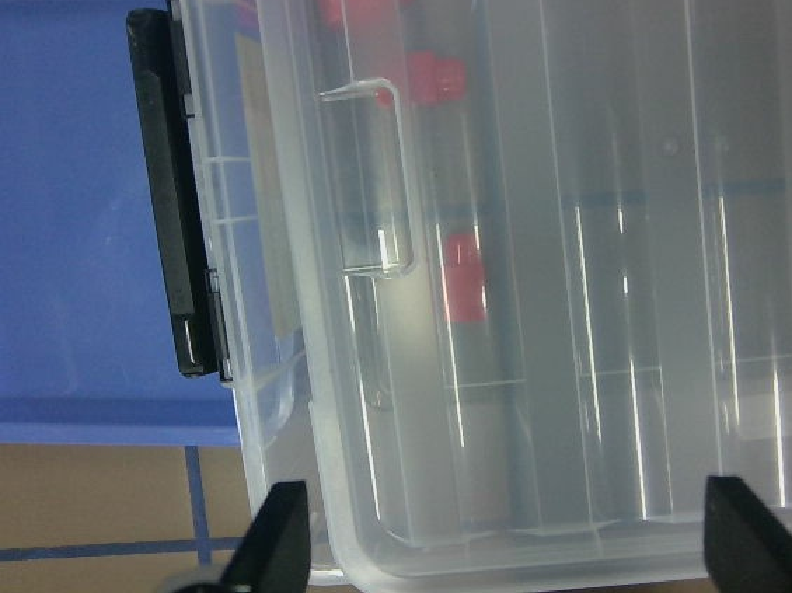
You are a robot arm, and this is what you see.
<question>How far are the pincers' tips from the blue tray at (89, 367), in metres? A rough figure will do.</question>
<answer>0.43 meters</answer>
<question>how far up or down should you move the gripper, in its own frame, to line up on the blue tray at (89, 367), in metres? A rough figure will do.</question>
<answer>down 0.06 meters</answer>
